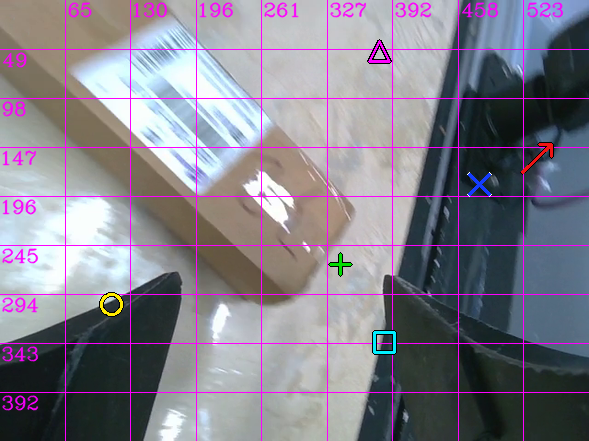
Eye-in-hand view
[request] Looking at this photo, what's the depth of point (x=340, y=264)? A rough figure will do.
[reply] roughly 29 cm
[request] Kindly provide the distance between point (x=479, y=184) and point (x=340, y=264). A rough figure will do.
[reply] roughly 20 cm
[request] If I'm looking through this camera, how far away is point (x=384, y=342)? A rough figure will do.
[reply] roughly 30 cm
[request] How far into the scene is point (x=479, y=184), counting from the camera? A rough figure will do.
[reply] roughly 39 cm
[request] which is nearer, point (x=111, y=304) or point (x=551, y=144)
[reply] point (x=111, y=304)
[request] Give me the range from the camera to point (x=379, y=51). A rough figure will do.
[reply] roughly 37 cm
